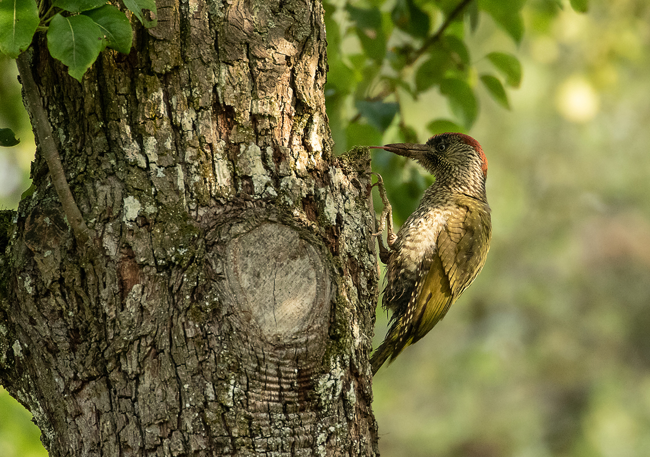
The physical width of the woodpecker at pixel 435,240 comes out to 10.2cm.
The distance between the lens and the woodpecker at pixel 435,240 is 94.5cm.
